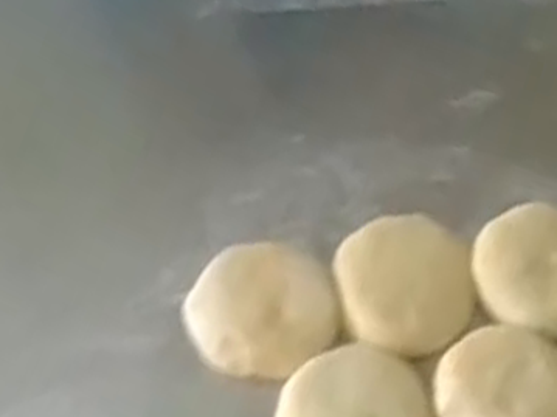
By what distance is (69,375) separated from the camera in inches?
17.91

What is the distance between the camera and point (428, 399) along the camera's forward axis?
1.405 feet

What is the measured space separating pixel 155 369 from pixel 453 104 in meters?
0.18

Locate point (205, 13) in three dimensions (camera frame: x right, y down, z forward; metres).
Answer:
(-0.035, -0.093, 0.544)

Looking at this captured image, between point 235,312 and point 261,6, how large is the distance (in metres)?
0.17

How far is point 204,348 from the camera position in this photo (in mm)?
440

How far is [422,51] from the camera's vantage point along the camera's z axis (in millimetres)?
525

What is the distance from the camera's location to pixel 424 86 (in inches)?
20.32

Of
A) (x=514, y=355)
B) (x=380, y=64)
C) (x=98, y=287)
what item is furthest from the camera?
(x=380, y=64)

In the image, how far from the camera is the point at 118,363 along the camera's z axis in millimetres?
454

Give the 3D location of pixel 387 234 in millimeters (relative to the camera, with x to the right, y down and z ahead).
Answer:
(44, 11, 456)

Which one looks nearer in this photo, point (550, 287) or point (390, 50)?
point (550, 287)

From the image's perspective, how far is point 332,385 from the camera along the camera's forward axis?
0.43m

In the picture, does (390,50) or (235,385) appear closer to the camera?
(235,385)

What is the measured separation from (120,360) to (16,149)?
0.376ft

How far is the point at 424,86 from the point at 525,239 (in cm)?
10.0

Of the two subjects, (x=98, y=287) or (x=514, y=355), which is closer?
(x=514, y=355)

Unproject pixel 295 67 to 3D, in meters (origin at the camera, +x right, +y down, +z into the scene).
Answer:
(0.008, -0.066, 0.524)

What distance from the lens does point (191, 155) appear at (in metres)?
0.50

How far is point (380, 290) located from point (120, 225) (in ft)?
0.39

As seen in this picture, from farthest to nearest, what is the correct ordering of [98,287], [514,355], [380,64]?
[380,64]
[98,287]
[514,355]

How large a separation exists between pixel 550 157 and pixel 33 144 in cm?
22.9

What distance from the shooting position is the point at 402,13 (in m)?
0.54
